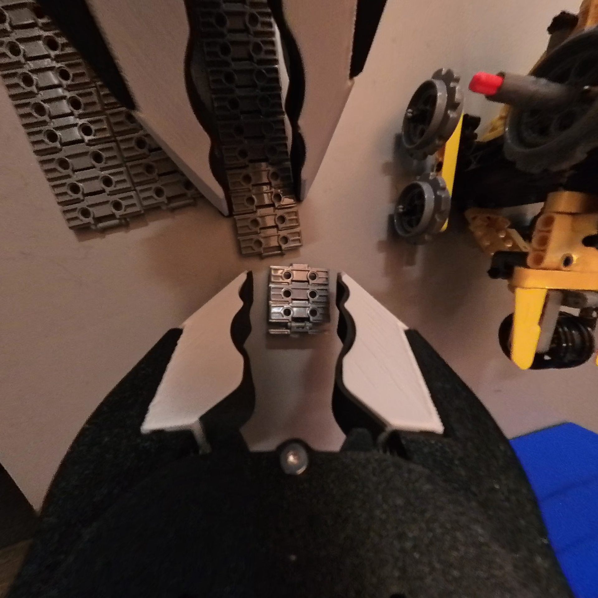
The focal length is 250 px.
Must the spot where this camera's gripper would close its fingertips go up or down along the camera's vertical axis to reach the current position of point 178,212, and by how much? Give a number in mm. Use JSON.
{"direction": "up", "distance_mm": 36}

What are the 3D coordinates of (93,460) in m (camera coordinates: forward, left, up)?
(0.055, 0.045, -0.035)

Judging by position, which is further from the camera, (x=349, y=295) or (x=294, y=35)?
(x=349, y=295)

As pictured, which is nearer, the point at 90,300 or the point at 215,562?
the point at 215,562

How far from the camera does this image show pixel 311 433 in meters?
0.19

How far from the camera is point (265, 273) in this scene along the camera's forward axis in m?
0.16

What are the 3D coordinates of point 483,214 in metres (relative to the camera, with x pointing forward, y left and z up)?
(0.162, -0.119, 0.054)

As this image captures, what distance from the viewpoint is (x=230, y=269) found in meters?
0.16

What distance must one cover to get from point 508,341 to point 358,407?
0.333 feet

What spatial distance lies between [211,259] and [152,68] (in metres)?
0.09

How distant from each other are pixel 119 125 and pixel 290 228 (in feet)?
0.33

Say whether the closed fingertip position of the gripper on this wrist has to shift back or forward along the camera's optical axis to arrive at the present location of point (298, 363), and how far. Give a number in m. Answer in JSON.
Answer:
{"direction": "forward", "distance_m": 0.025}

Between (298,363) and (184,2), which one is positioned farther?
(298,363)

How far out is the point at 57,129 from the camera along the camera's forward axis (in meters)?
0.12

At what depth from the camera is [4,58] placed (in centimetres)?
11.6

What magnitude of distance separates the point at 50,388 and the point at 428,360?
208mm

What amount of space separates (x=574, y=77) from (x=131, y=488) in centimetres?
16.1

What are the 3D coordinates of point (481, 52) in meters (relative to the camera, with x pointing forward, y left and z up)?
(0.155, -0.113, 0.153)

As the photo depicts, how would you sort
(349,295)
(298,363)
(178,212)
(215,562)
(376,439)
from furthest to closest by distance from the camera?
(298,363), (178,212), (349,295), (376,439), (215,562)

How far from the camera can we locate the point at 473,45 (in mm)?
154

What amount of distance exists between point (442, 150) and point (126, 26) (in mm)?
146

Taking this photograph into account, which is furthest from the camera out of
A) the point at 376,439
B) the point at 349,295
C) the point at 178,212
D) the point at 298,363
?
the point at 298,363

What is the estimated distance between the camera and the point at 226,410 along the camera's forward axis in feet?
0.22

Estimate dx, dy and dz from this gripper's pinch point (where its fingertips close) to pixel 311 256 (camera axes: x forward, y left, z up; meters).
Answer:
(0.011, -0.008, 0.013)

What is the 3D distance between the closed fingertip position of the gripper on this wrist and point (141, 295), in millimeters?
95

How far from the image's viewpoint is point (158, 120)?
9.0 centimetres

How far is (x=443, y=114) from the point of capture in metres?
0.12
